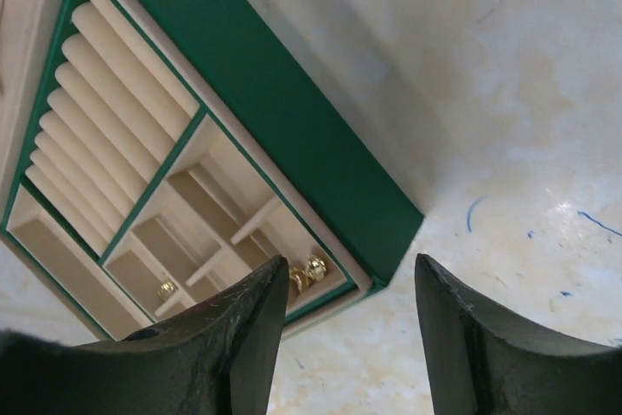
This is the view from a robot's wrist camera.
Advance the TCP 0.01 m along its approach direction: would it remain short of the gold stud near x=163, y=290? Answer: Yes.
What's the approach-axis offset to the box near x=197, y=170 from the fingertips? I need it in meters. Number only. Answer: 0.041
How far should you strafe to line up with the box? I need it in meters. Number only. Positive means right. Answer: -0.070
